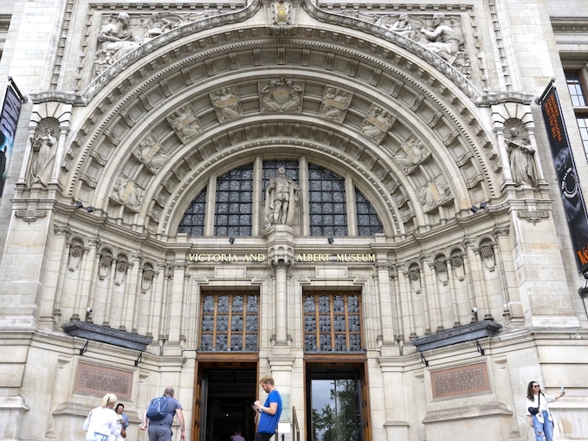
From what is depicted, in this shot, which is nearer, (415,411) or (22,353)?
(22,353)

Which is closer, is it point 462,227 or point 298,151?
point 462,227

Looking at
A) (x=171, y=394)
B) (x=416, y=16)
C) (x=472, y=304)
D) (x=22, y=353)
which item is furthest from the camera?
(x=416, y=16)

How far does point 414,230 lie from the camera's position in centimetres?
1818

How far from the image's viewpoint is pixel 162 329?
17.1 metres

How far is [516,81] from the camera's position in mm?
17616

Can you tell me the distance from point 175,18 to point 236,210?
689 centimetres

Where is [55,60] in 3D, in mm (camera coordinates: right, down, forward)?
(-7668, -5152, 17746)

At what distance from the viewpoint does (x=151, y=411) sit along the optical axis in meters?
8.57

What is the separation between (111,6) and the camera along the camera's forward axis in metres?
19.2

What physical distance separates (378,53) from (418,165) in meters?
3.96

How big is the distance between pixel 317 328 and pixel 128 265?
6.31 meters

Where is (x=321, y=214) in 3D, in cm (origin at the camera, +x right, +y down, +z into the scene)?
(98, -21, 1967)

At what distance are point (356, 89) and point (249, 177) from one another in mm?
4927

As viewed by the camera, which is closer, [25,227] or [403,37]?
[25,227]

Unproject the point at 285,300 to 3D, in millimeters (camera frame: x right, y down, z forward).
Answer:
(-281, 2554, 17622)

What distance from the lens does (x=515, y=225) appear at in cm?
1527

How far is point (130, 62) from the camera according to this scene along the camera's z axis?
17.6 meters

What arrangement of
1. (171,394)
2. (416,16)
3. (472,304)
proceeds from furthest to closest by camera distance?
(416,16)
(472,304)
(171,394)

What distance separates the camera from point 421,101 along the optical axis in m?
18.2

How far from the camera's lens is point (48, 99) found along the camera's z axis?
16564 millimetres

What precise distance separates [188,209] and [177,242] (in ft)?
5.25

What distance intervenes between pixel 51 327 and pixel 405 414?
10.3 metres
